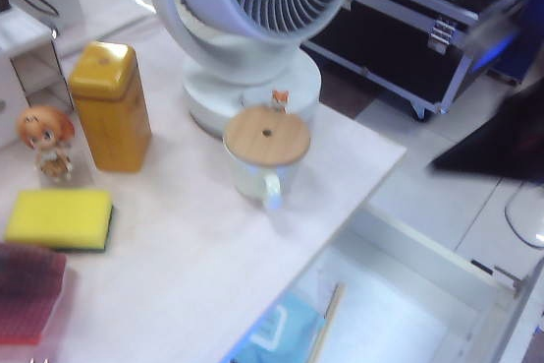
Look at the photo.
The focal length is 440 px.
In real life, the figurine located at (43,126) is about 88 millimeters long.
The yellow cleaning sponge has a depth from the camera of 498 millimeters.
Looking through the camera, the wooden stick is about 686 millimeters away.
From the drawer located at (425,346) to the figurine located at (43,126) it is 577 millimeters.
